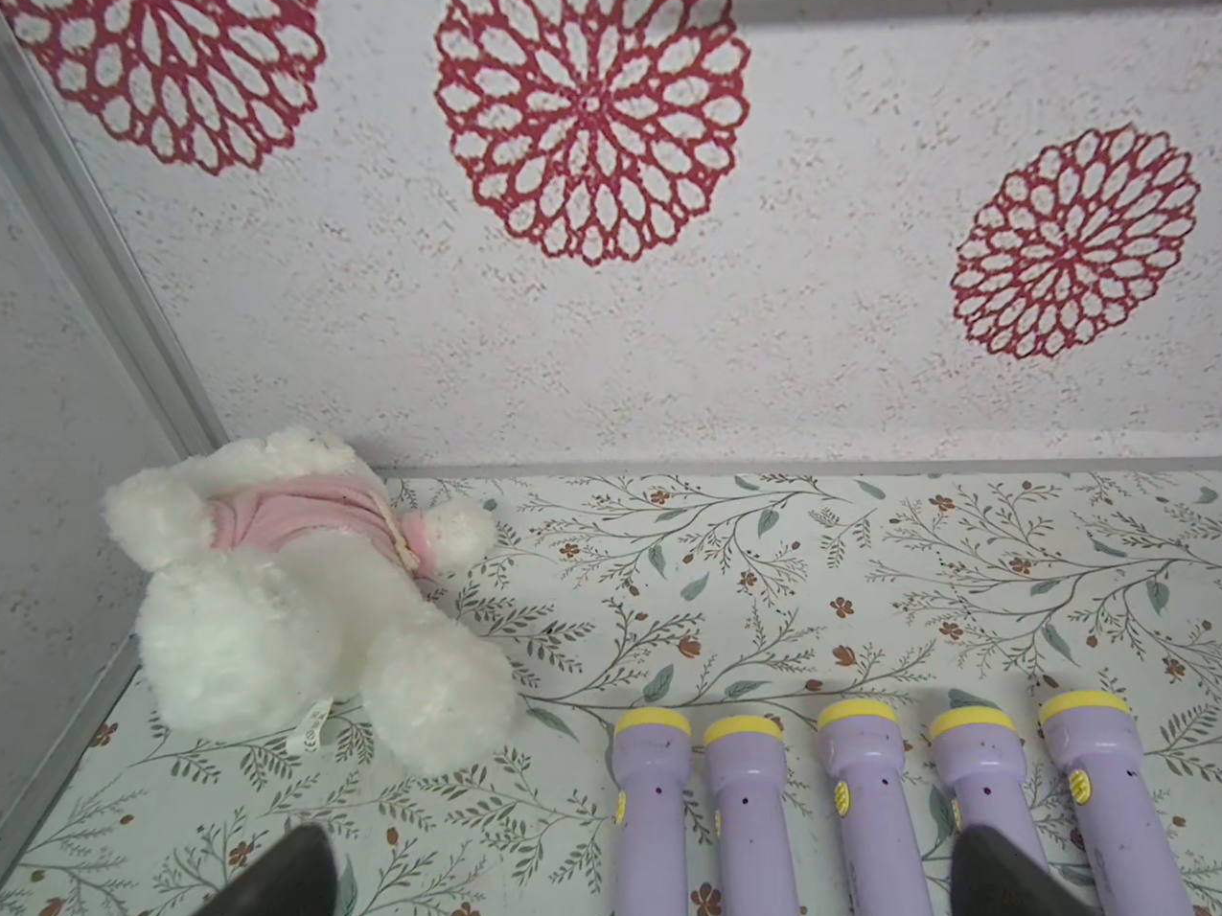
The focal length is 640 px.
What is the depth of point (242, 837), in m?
0.371
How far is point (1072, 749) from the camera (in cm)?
35.8
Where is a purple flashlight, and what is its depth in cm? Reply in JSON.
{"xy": [858, 728], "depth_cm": 35.8}
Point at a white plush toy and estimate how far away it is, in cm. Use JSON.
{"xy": [288, 616], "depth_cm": 27.9}
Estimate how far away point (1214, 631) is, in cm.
44.0
